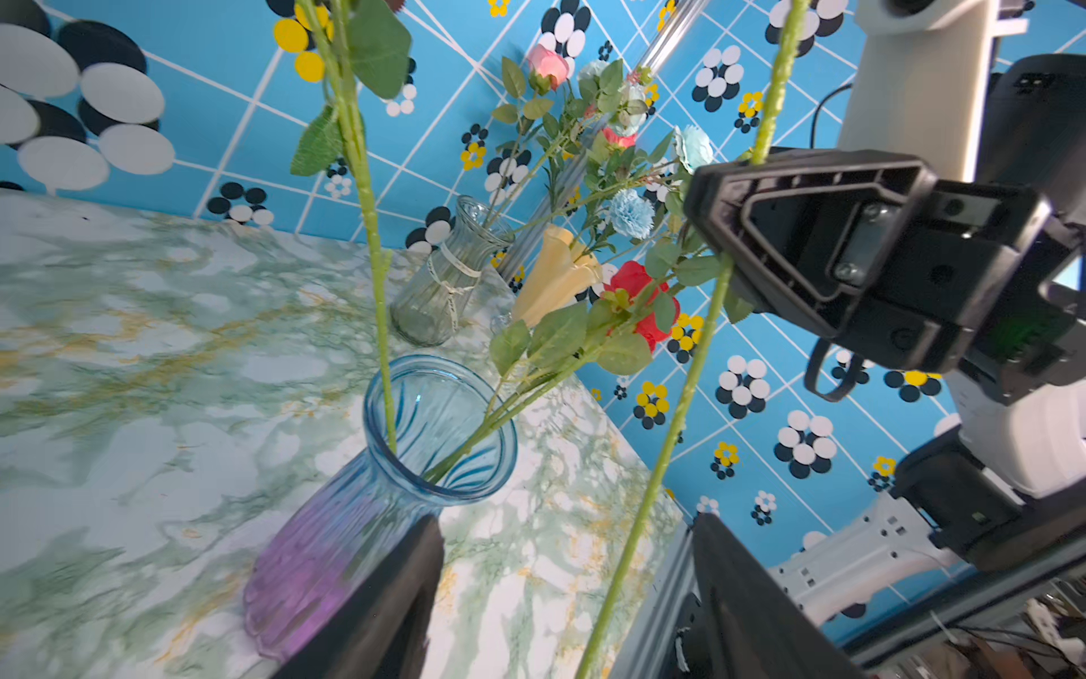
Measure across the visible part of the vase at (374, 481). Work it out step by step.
True size ≈ 23.8 cm
Edges: (245, 586), (491, 388)
Apparent size = √((491 − 245)² + (586 − 388)²) = 316 px
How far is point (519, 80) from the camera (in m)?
0.618
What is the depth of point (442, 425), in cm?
28.0
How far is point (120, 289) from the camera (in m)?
0.379
